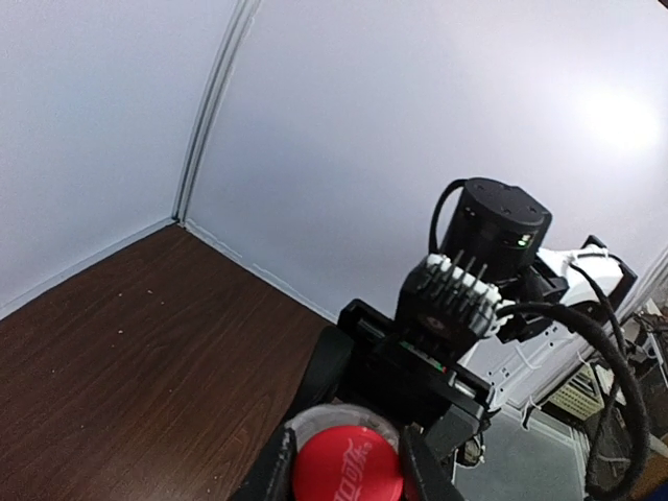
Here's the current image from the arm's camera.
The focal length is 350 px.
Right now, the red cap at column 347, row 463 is 1.7 cm from the gripper tips.
